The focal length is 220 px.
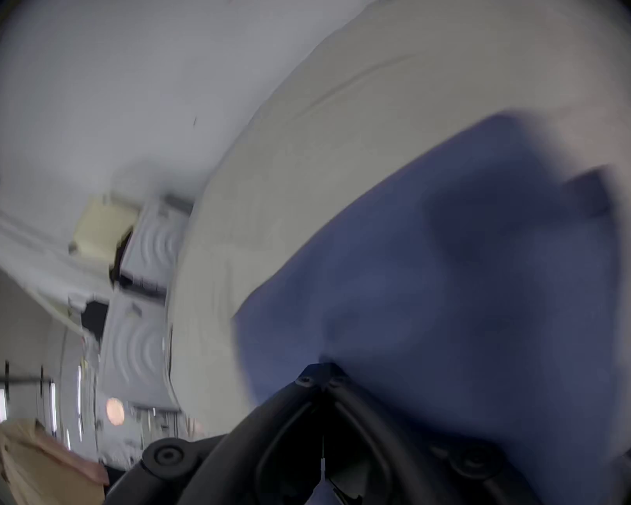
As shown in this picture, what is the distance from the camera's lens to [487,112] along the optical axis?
0.108m

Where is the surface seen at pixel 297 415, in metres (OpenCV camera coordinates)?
(-0.007, 0.061, 0.068)

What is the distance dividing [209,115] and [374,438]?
109.8cm

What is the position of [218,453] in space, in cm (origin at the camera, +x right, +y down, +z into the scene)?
(-2.7, 5.3, 3.9)

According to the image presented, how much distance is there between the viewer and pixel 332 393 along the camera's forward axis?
8.0 centimetres

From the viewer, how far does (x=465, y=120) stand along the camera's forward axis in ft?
0.401

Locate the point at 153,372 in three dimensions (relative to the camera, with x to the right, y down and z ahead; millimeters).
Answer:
(-902, 637, 884)

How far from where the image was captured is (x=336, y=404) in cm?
7.6

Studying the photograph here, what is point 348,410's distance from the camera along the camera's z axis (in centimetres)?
7.0

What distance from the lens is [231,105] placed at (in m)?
0.766

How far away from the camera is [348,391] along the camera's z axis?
78 mm

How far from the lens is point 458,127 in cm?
12.6

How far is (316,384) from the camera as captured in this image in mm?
85
